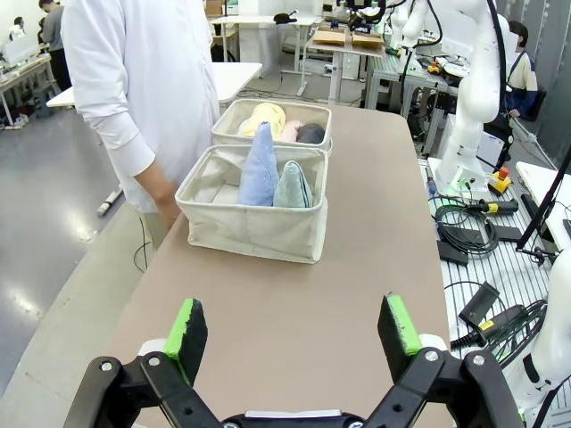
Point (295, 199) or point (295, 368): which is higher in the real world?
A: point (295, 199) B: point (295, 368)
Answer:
A: point (295, 199)
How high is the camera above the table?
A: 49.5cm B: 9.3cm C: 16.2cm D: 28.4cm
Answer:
A: 49.5cm
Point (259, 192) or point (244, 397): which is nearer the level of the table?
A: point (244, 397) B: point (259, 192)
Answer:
A: point (244, 397)
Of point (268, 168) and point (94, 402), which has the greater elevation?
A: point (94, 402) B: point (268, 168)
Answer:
A: point (94, 402)
